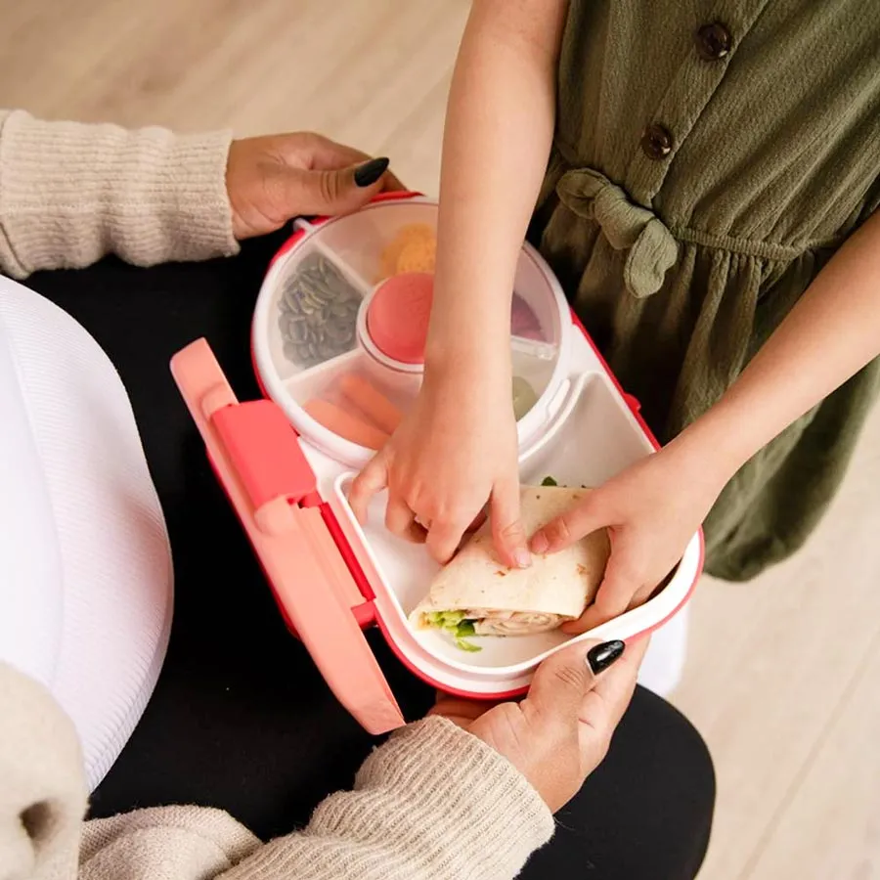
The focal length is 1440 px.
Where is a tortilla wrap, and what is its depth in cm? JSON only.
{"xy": [517, 588], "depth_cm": 67.6}
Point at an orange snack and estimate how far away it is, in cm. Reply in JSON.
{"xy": [345, 424], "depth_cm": 72.5}
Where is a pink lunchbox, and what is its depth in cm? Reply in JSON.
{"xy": [356, 405], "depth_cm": 75.0}
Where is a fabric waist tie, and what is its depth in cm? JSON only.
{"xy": [622, 228], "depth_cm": 68.6}
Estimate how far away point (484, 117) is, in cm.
68.7
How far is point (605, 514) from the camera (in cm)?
66.6
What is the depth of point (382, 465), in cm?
68.8
